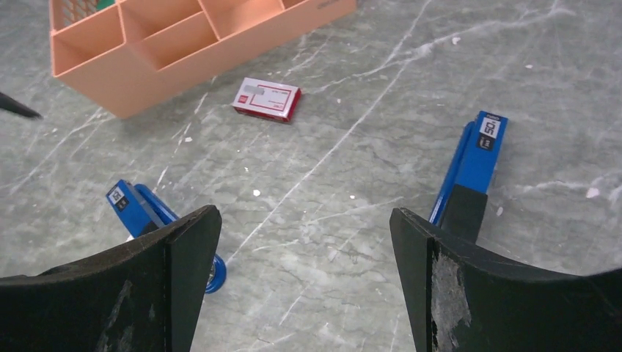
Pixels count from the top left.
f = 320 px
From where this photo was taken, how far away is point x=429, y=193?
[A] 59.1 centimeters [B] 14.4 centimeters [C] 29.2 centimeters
C
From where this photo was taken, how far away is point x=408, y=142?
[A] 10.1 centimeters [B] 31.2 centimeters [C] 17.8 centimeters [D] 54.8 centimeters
B
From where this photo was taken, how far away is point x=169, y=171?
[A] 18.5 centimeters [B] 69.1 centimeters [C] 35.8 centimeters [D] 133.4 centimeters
C
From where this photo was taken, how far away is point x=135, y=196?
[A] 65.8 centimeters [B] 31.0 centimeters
B
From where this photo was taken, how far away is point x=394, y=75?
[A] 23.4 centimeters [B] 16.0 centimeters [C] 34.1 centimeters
C
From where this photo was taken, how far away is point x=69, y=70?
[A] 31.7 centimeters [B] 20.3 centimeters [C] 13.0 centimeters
A
